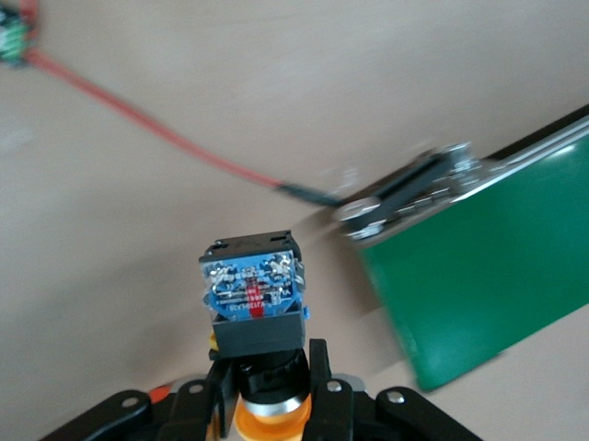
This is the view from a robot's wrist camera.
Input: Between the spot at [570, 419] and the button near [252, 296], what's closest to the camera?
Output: Comparing how far the spot at [570, 419] and the button near [252, 296] are from the camera, the nearer is the button near [252, 296].
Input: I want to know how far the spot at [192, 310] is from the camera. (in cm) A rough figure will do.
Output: Measured from the camera, the spot at [192, 310] is 31 cm away.
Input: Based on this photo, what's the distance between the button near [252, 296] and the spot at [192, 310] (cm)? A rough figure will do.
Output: The vector from the button near [252, 296] to the spot at [192, 310] has a length of 21 cm.
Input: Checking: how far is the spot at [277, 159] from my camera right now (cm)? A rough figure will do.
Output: In this image, the depth of the spot at [277, 159] is roughly 29 cm.
